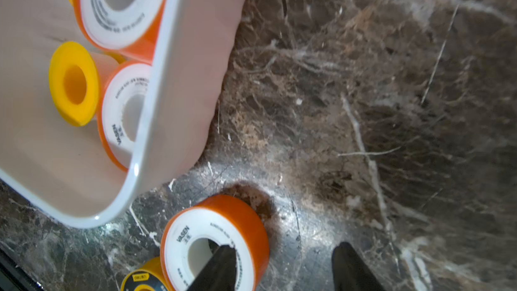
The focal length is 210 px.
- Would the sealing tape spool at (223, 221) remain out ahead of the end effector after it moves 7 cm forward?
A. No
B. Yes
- A. No
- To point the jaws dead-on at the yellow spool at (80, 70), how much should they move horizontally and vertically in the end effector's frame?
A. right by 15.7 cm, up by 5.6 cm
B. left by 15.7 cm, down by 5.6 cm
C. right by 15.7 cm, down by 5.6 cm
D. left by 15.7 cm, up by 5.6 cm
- D. left by 15.7 cm, up by 5.6 cm
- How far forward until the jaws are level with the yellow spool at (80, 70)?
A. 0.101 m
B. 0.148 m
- A. 0.101 m
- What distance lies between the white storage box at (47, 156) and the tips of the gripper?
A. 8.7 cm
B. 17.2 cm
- B. 17.2 cm
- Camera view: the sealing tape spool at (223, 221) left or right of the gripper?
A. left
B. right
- A. left
